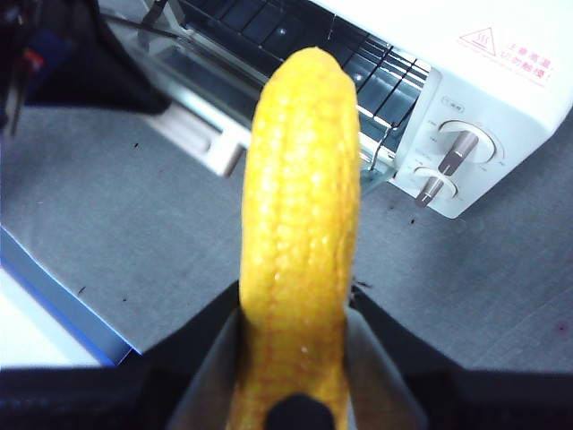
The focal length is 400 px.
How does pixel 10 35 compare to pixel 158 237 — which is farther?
pixel 158 237

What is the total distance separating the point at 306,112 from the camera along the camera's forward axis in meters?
0.100

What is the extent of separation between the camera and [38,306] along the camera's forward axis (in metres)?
0.399

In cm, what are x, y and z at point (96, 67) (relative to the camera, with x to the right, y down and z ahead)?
(-10.6, -7.8, 21.8)

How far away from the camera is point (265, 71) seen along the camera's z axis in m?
0.422

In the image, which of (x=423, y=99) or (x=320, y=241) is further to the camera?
(x=423, y=99)

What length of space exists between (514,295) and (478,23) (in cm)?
25.7

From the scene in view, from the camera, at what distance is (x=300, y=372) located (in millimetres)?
103

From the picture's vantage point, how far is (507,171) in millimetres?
254

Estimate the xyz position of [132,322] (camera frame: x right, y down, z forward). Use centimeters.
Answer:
(-15.4, 10.5, 38.9)

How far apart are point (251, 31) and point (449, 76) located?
281mm

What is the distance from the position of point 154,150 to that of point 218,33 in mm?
141

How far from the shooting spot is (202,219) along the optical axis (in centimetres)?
41.1

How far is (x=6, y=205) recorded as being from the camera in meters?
0.431

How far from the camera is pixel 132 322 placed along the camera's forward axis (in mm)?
389

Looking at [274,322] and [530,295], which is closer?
[274,322]

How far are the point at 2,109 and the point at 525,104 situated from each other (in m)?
0.262

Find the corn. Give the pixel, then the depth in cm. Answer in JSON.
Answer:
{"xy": [300, 233], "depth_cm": 10.0}
